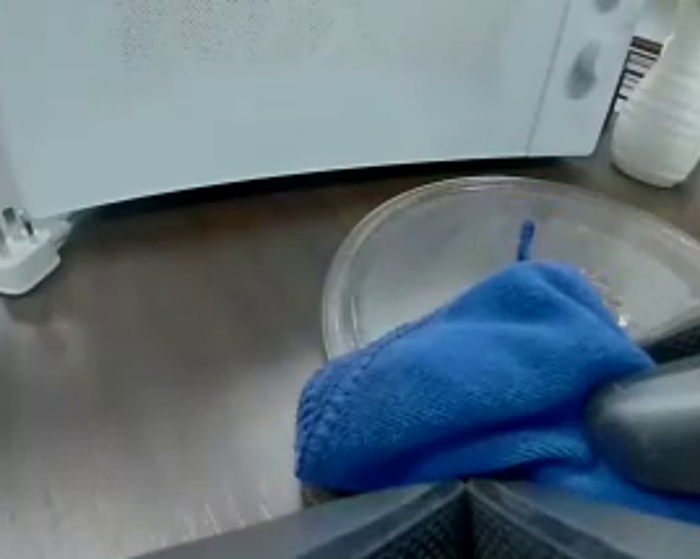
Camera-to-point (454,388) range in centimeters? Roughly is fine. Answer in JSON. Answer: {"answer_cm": 9}
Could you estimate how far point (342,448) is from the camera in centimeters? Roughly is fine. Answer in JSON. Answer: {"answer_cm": 10}
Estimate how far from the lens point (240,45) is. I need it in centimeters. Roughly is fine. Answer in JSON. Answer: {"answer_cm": 19}
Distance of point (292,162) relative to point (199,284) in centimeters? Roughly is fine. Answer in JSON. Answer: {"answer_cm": 10}
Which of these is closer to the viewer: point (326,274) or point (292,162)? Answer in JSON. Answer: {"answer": "point (326,274)"}
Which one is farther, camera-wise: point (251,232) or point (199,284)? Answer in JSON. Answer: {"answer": "point (251,232)"}
